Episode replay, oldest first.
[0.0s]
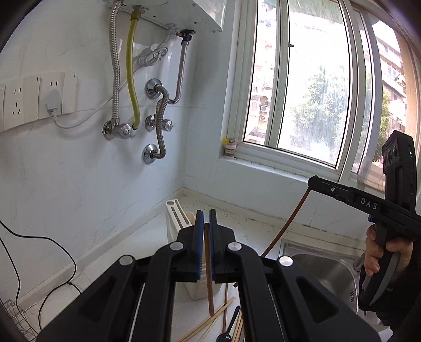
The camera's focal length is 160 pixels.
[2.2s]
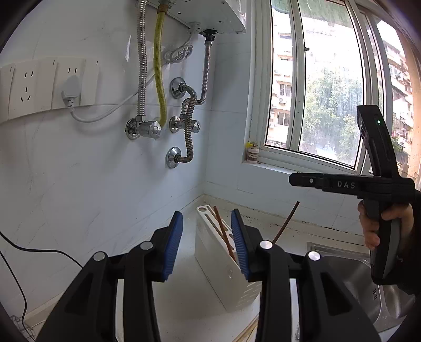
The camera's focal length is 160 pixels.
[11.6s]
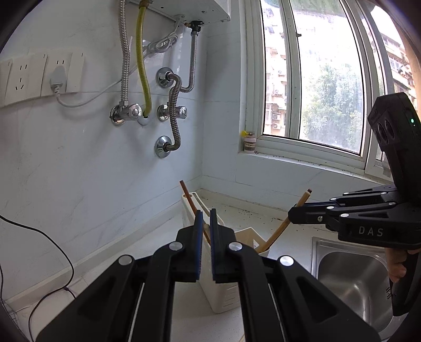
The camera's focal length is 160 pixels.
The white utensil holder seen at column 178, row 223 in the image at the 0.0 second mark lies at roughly 33.0 centimeters from the camera.
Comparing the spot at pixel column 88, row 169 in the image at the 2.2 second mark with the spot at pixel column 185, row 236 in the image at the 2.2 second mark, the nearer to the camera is the spot at pixel column 88, row 169 in the image at the 2.2 second mark.
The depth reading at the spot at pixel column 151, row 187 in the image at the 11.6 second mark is 44.8 centimeters.
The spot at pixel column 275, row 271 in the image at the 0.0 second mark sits 6.5 centimeters from the camera.
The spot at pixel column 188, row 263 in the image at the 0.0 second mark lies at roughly 7.3 centimeters from the camera.
